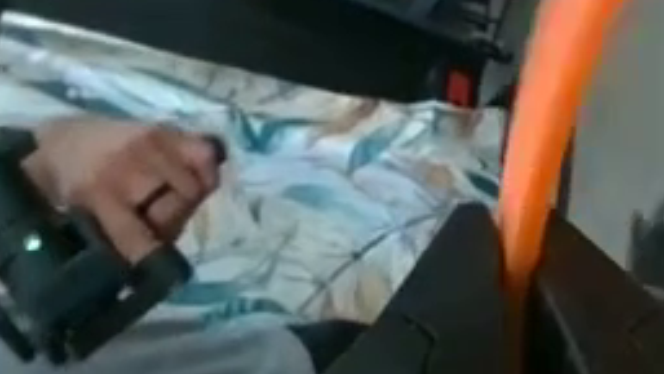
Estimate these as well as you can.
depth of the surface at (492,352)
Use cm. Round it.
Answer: 7 centimeters.
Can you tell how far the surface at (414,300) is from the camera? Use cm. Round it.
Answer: 8 centimeters.
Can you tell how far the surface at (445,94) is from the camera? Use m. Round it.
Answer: 2.63 meters.
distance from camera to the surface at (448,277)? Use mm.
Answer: 83 millimeters.
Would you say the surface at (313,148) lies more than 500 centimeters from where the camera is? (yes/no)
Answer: No.
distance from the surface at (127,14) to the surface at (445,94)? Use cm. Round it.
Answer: 101 centimeters.
